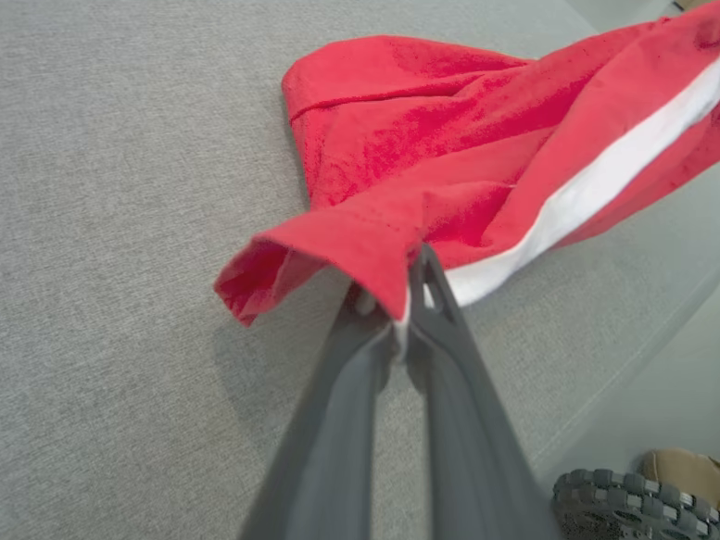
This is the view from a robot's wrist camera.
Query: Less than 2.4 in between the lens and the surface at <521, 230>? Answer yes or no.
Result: no
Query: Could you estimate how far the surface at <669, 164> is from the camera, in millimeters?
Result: about 206 mm
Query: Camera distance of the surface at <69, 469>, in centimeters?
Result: about 18.3 cm
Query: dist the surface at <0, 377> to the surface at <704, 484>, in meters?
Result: about 0.822 m
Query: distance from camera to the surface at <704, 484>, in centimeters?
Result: about 63.4 cm
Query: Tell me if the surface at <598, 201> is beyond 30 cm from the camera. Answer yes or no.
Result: no
